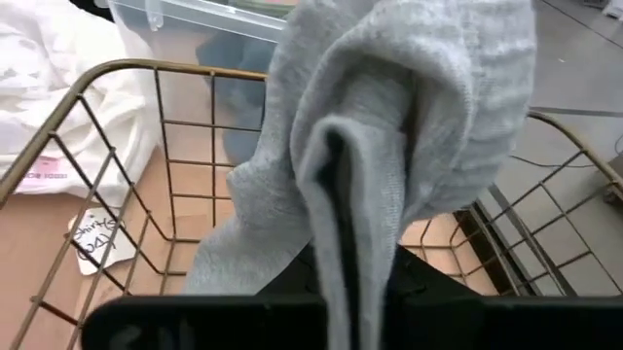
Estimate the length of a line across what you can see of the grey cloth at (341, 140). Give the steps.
Physical size ≈ 6.9 cm
Edges: (267, 112), (477, 193)
Size in pixels = √((477 − 267)² + (193 − 112)²) = 225 px
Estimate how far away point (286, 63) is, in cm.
9.4
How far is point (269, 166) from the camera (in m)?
0.10
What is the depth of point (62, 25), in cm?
25.3
